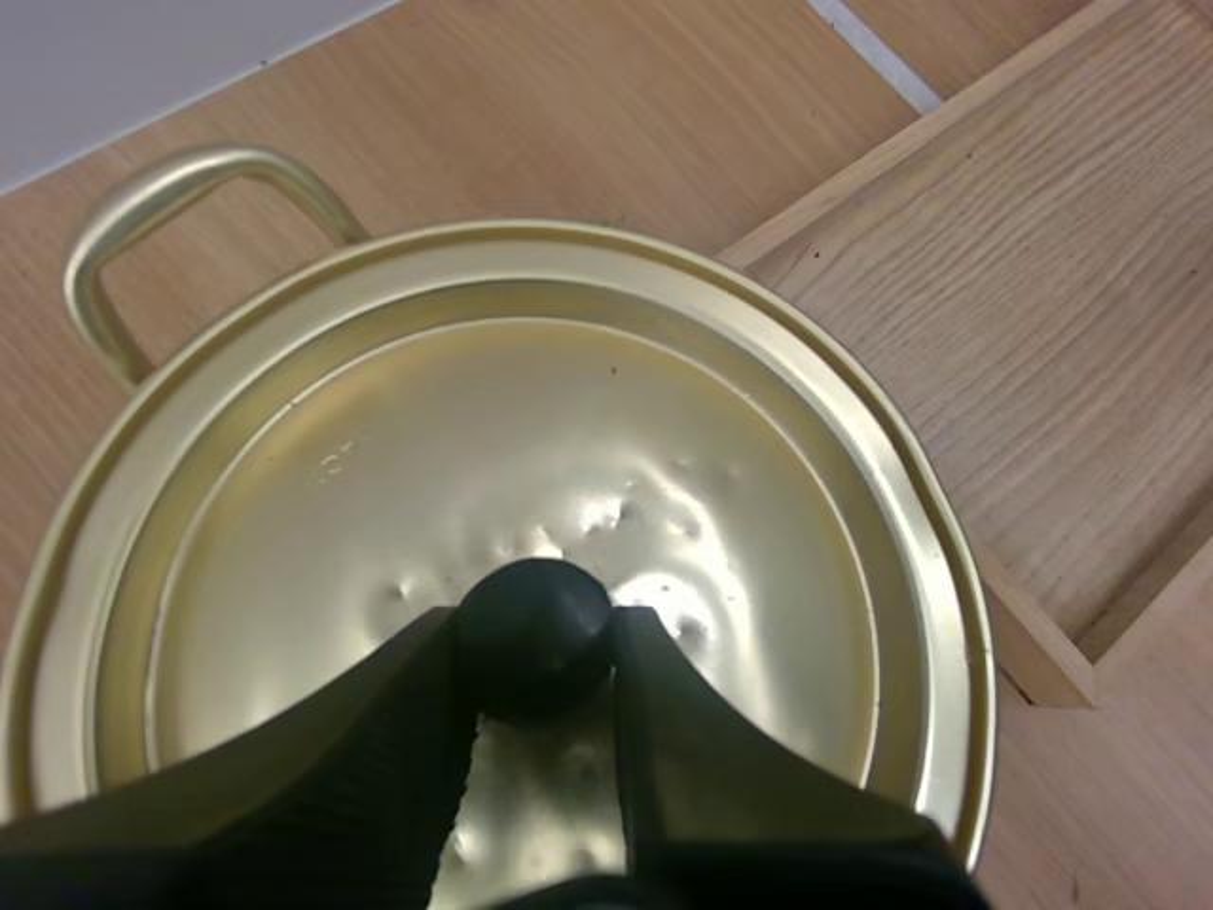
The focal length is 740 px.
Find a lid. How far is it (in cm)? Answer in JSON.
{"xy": [452, 402], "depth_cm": 14.2}
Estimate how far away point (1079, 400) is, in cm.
23.7
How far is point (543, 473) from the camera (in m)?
0.139
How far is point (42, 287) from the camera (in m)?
0.209
